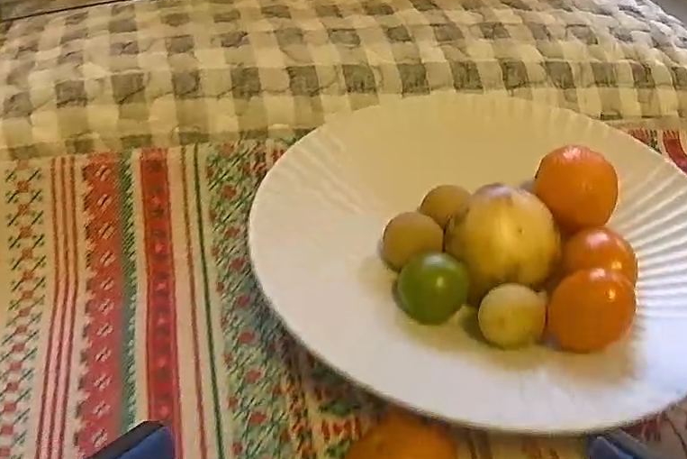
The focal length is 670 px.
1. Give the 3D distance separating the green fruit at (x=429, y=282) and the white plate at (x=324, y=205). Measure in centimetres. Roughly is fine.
7 centimetres
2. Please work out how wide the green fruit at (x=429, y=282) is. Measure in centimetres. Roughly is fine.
3 centimetres
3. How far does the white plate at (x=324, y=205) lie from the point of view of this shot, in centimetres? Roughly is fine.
30 centimetres
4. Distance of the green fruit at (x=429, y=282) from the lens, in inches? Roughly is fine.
11 inches
